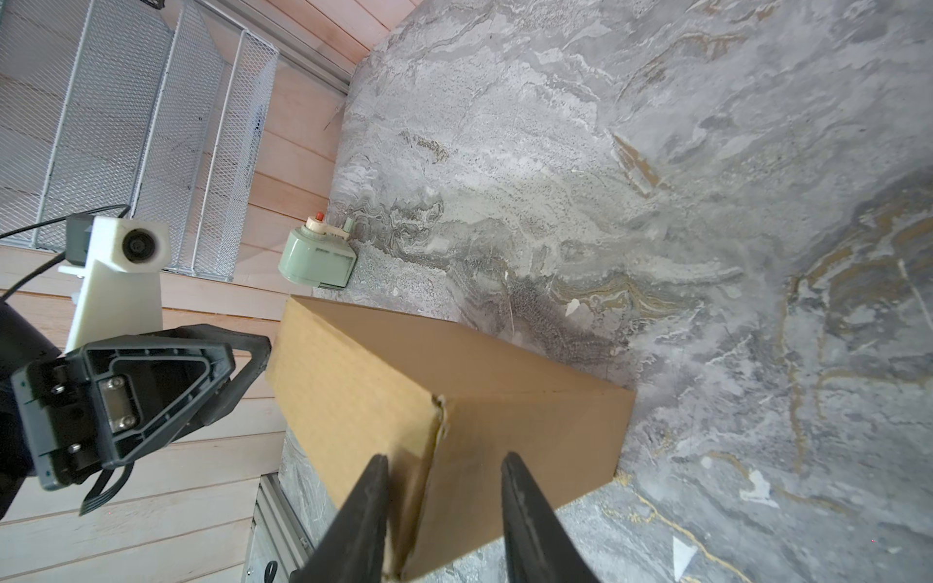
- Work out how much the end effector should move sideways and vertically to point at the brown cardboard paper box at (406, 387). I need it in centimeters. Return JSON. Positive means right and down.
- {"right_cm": -1.0, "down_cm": -1.8}
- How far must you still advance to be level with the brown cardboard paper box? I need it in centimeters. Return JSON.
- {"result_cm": 1.3}
